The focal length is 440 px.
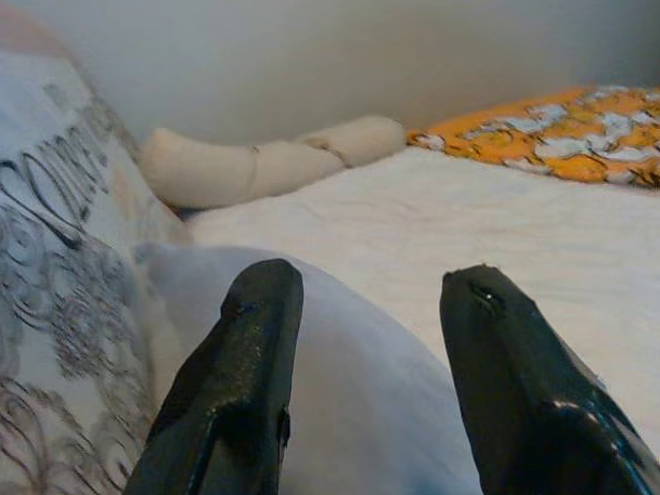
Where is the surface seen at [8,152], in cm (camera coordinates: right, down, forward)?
(-18.8, -5.6, 26.2)

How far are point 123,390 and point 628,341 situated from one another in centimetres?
47.3

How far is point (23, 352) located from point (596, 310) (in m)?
0.542

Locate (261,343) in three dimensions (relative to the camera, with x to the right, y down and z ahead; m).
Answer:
(-0.010, 0.015, 0.068)

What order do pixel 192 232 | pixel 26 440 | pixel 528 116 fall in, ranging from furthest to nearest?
1. pixel 528 116
2. pixel 192 232
3. pixel 26 440

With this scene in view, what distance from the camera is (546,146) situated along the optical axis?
995 millimetres

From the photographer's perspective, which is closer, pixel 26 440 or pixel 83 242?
pixel 26 440

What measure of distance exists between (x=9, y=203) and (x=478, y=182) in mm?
843

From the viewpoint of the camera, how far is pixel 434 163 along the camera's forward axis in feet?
3.470

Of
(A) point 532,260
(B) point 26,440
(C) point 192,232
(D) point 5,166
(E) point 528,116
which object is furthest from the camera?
(E) point 528,116

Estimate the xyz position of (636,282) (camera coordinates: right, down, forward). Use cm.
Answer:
(37.9, 4.3, 54.2)

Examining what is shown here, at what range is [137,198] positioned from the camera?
65.0cm

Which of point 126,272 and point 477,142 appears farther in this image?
point 477,142

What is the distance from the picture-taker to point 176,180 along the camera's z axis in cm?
92.6

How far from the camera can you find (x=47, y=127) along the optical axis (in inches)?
15.26

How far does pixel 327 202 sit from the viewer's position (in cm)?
94.3

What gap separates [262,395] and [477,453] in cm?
4.3

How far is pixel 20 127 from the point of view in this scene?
1.035 feet

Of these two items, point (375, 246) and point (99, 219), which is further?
point (375, 246)

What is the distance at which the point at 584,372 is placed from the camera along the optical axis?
63 millimetres

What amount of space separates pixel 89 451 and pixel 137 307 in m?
0.156

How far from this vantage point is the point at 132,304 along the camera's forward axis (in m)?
0.308

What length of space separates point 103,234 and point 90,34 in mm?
758
